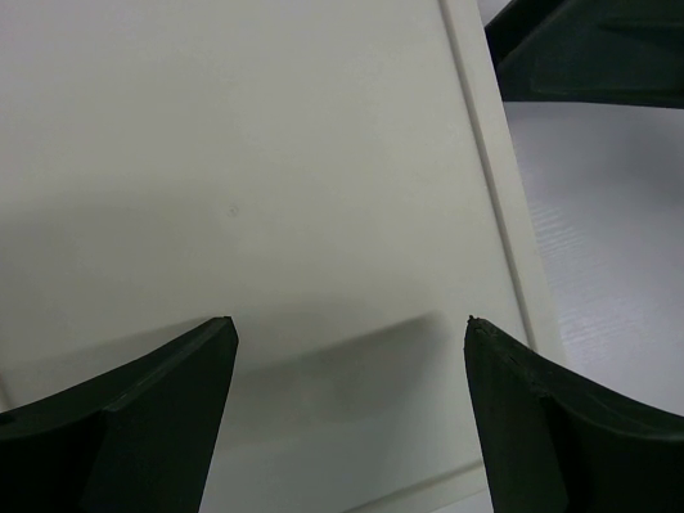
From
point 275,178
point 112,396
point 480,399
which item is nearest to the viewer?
point 112,396

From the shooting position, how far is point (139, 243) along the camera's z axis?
146 millimetres

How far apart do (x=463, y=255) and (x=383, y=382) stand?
4.8cm

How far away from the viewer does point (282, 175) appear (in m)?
0.150

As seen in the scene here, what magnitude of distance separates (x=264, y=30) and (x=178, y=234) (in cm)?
6.3

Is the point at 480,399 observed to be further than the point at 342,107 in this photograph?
No

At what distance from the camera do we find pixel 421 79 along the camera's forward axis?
0.498 feet

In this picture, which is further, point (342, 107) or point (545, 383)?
point (342, 107)

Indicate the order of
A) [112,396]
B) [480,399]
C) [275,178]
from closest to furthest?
[112,396], [480,399], [275,178]

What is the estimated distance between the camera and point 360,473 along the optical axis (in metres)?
0.162

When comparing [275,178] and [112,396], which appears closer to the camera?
[112,396]

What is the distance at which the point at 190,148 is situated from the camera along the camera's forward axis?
0.479ft

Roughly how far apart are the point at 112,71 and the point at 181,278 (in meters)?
0.060

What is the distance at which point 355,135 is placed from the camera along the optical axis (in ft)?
0.497

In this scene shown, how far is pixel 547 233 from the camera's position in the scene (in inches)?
12.93

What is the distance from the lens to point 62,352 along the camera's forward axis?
0.480ft

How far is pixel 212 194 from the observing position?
148 millimetres

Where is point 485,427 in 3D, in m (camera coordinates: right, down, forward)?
(0.036, 0.043, 0.124)

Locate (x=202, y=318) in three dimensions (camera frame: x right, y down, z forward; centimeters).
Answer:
(-4.1, 1.8, 15.1)

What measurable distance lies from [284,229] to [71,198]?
0.194ft

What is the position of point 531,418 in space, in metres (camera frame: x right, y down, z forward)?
(0.034, 0.029, 0.088)

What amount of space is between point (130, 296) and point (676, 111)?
0.358 meters

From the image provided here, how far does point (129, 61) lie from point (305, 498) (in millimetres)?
140
